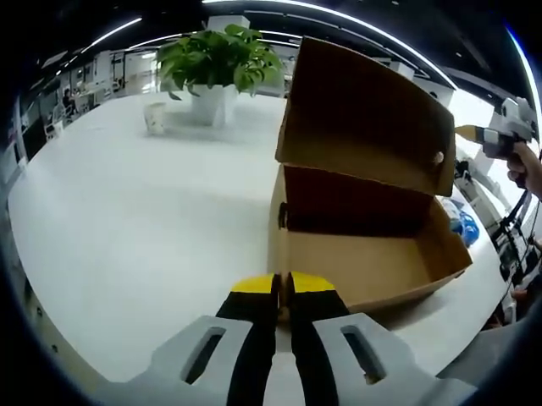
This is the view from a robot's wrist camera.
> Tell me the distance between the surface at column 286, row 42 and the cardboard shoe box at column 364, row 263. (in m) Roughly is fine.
7.05 meters
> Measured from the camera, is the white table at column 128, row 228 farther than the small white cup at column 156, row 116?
nope
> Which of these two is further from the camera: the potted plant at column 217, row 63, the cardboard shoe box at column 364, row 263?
the potted plant
